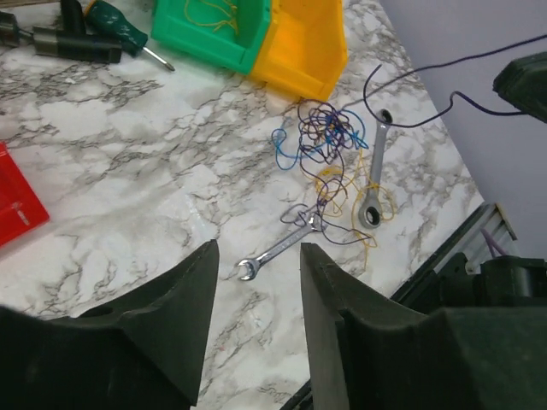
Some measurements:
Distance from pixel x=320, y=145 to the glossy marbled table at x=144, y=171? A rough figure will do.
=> 10 inches or so.
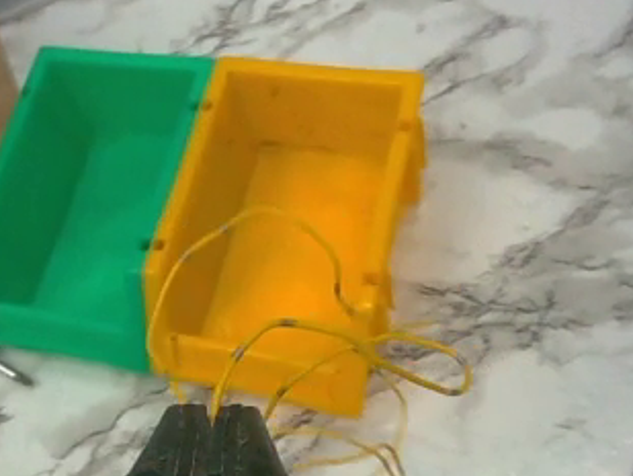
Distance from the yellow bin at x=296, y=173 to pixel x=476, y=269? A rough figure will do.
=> 5 inches or so.
